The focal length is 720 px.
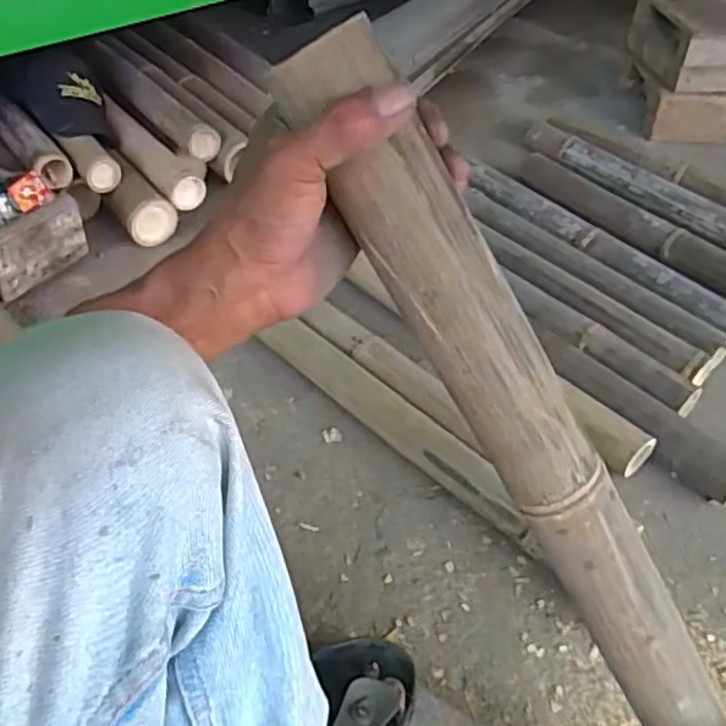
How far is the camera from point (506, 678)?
0.768 m

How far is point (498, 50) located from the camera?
6.869ft

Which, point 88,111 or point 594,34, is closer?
point 88,111

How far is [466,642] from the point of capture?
2.594 feet

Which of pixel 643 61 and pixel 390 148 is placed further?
pixel 643 61

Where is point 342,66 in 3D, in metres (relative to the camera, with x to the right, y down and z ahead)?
(-0.009, -0.132, 0.316)

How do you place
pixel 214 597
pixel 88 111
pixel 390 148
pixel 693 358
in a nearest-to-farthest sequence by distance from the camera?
pixel 214 597 < pixel 390 148 < pixel 693 358 < pixel 88 111

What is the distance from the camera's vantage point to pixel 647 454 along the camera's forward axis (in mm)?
953

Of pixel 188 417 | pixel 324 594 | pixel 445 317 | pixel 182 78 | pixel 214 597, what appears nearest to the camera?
pixel 188 417

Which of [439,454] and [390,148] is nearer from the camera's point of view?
[390,148]

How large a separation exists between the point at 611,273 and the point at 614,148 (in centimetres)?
49.5

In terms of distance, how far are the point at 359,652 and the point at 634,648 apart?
0.273 m

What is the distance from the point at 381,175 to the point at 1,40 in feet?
3.809

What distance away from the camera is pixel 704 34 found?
1.594 meters

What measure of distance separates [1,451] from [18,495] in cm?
1.6

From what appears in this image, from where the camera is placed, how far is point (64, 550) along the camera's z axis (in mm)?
242

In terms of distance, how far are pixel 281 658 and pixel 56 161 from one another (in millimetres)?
1119

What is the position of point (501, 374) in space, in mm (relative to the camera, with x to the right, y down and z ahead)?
(74, 6, 391)

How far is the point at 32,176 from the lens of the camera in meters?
1.140

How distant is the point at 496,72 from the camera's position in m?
1.994

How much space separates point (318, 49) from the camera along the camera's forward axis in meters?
0.313

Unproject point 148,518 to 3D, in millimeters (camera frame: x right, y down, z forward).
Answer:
(-75, 54, 254)

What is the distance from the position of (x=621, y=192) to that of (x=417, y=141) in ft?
4.064
